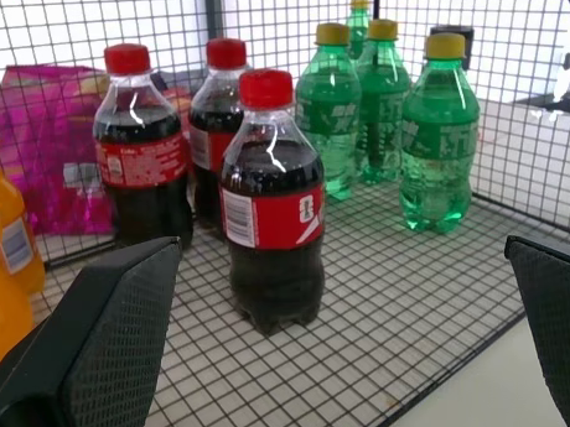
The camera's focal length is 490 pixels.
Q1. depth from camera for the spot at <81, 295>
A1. about 7.3 centimeters

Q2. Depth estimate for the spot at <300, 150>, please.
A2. about 27.0 centimeters

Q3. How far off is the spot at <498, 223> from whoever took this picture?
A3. about 42.5 centimeters

